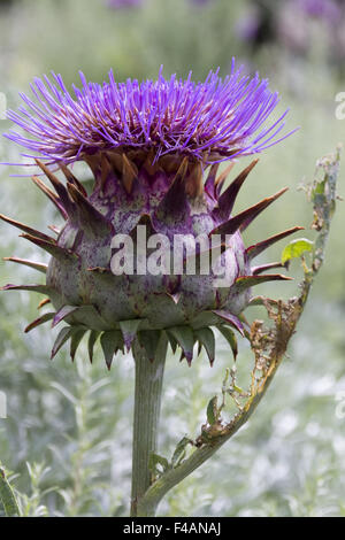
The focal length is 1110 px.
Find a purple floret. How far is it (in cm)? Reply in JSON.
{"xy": [148, 118], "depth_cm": 31.2}
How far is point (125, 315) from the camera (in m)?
0.306
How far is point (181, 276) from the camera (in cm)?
30.8
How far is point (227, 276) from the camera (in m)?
0.314
